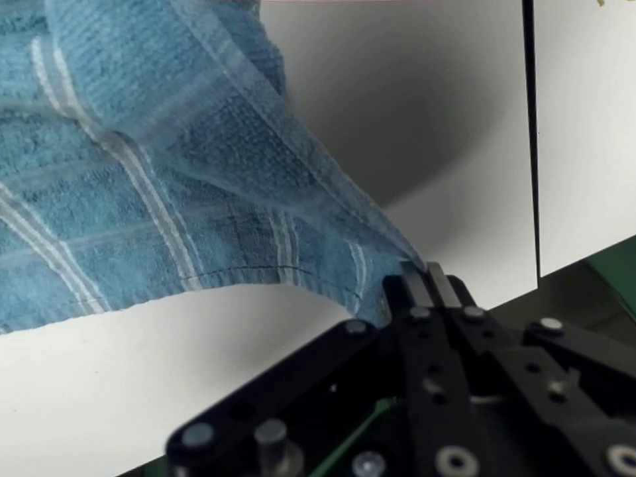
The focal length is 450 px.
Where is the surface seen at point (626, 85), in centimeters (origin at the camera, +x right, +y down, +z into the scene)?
(17.7, -8.8, 25.5)

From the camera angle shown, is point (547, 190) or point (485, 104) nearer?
point (485, 104)

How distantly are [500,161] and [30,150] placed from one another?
0.792 feet

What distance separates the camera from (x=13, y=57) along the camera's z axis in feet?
0.485

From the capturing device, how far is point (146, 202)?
0.229 meters

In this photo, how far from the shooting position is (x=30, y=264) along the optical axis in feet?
0.777

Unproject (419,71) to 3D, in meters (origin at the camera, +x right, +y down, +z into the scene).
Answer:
(0.050, -0.081, 0.219)

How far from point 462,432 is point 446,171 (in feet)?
0.682

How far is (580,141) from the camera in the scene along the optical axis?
0.906 feet

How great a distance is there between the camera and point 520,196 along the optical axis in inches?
11.56

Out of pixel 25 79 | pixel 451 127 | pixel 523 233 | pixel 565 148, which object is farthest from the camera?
pixel 523 233

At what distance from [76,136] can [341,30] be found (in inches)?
4.72

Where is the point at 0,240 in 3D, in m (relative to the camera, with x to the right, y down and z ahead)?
(-0.149, 0.001, 0.218)

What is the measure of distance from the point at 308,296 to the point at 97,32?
0.680 feet

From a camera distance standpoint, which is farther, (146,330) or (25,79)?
(146,330)

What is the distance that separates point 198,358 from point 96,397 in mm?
78

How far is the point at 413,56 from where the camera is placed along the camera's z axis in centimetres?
21.3

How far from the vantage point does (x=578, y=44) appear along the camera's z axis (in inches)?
9.08

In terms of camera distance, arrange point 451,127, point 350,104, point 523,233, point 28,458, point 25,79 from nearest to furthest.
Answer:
point 25,79, point 350,104, point 451,127, point 523,233, point 28,458

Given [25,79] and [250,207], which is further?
[250,207]

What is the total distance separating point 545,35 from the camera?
22.3 cm

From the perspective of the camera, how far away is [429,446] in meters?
0.074

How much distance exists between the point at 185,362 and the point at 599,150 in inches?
12.30
